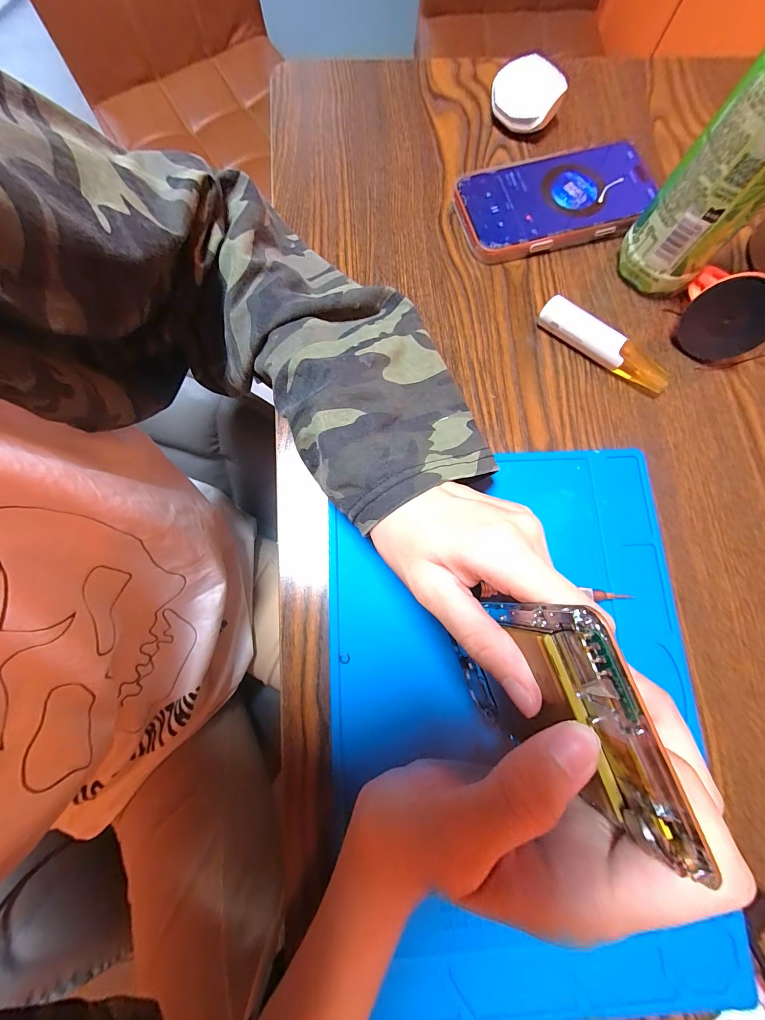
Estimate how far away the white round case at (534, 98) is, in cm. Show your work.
Opposite edges: (529, 54), (529, 134)
True span across the line of sight ≈ 7.0 cm
Span in pixels = 134 − 54 = 80 px
Focal length ≈ 360 px
Depth = focal length × true span ÷ span in pixels = 360 × 7.0 ÷ 80 = 31.5 cm
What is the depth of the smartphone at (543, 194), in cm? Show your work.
Opposite edges: (462, 223), (653, 182)
True span across the line of sight ≈ 16.5 cm
Span in pixels = √((653 − 462)² + (223 − 182)²) = 195 px
Depth = focal length × true span ÷ span in pixels = 360 × 16.5 ÷ 195 = 30.5 cm
